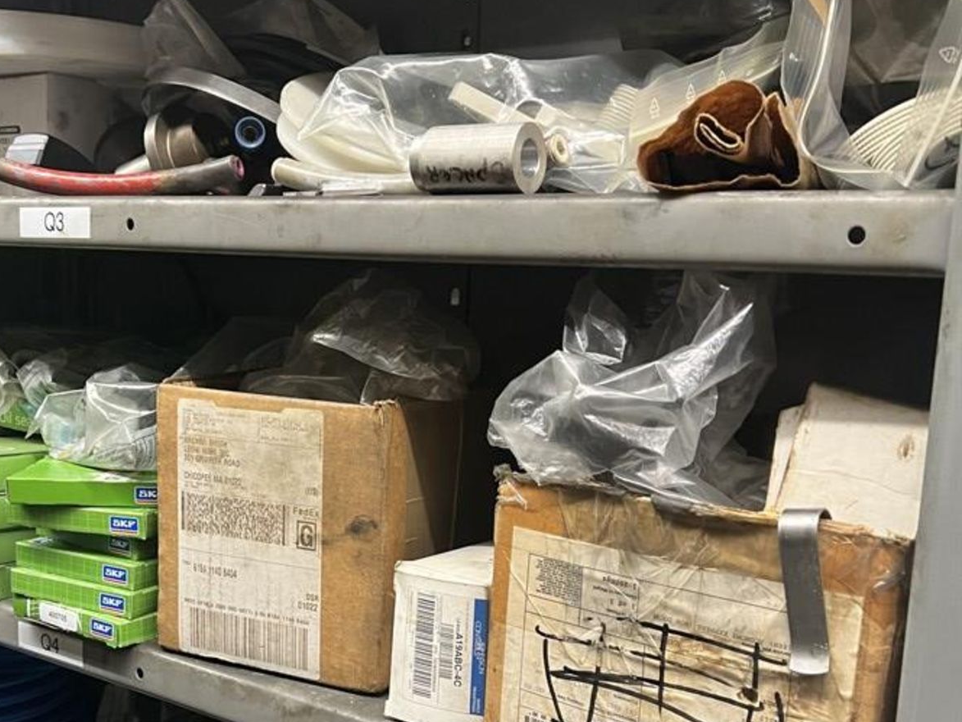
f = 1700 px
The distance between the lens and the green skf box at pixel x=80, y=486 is 149 cm.
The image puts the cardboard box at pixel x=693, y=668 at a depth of 110 cm.
